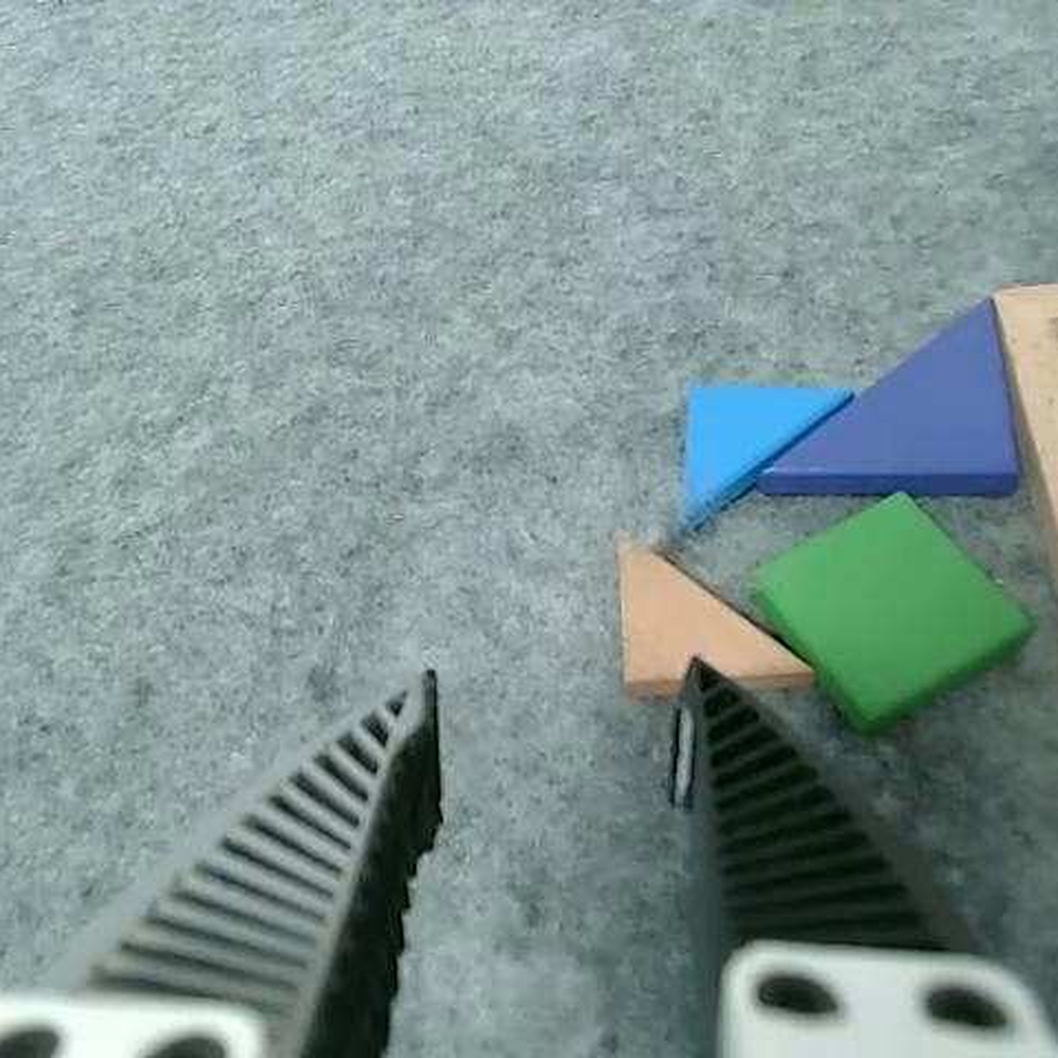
If the green square stays put and the tan triangle near <673, 618> is nudged so they touch, which way is the tan triangle near <673, 618> nudged, left or right, as the camera sees it?

right

Would the centre of the photo get closer to the green square if the green square were nudged slightly rightward?

no

If the arm must approach the blue triangle near <929, 430> from the side without crossing over the tan triangle near <673, 618> in the image, should it come from the right or left?

right

After turning the picture upside down, would the green square end up nearer the top edge than the blue triangle near <929, 430>?

yes

